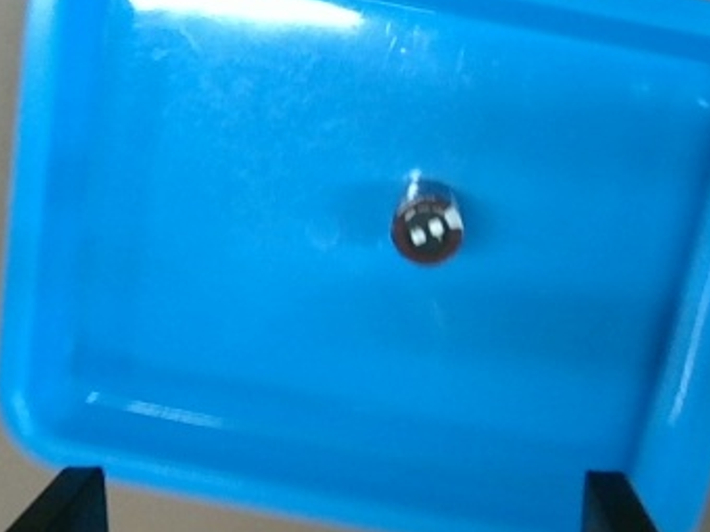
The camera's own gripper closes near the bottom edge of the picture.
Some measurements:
Input: Please report the distance between the fingertips and the blue tray at (140, 328). [centimeters] A rough figure will do.
Output: 26 centimetres
